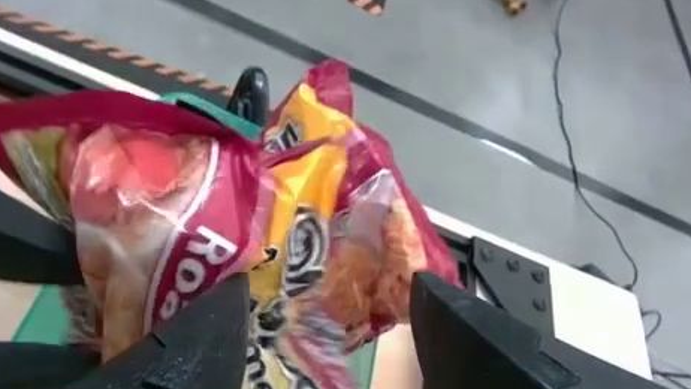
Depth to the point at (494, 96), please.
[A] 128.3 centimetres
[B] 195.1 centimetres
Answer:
B
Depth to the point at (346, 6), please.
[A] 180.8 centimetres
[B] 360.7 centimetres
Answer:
A
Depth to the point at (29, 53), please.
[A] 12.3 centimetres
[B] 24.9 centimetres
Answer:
B
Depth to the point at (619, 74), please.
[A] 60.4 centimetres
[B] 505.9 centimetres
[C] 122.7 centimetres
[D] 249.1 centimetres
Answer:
D
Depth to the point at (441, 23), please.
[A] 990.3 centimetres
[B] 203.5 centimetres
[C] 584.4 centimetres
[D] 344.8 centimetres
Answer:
B
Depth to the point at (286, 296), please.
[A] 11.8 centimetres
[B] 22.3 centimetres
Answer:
A
